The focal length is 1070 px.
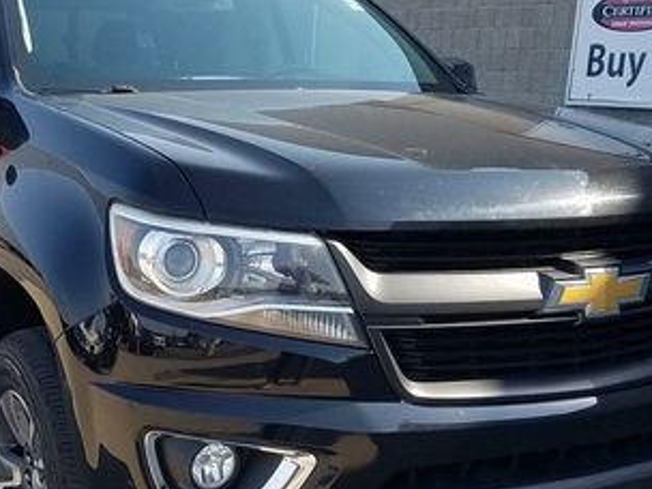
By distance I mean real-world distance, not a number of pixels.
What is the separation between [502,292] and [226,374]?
624mm

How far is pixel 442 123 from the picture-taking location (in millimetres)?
2963

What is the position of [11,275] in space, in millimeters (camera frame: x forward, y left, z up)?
(2702, 815, -78)

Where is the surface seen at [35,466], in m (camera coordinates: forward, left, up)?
(2.73, 0.77, -0.59)

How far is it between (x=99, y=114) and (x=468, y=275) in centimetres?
107

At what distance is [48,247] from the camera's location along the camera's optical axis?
2.51m

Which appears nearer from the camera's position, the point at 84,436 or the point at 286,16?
the point at 84,436

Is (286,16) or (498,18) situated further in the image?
(498,18)

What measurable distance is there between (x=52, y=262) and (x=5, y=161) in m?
0.57

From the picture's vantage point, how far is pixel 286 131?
2.65m

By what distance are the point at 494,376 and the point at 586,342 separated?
0.28 meters

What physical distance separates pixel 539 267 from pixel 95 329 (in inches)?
38.9

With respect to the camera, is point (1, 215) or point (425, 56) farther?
point (425, 56)

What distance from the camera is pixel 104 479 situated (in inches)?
89.5

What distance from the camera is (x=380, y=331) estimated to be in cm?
224

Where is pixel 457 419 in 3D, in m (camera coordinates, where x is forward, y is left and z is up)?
(2.27, -0.28, -0.37)

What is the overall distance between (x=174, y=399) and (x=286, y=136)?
744mm

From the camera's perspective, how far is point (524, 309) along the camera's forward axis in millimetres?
2379

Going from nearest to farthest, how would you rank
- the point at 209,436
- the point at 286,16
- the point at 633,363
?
the point at 209,436 < the point at 633,363 < the point at 286,16

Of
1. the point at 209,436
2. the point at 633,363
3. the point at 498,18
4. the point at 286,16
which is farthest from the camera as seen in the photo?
the point at 498,18

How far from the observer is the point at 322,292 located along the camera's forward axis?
87.3 inches

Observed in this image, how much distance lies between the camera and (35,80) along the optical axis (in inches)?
123

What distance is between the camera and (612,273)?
2505mm
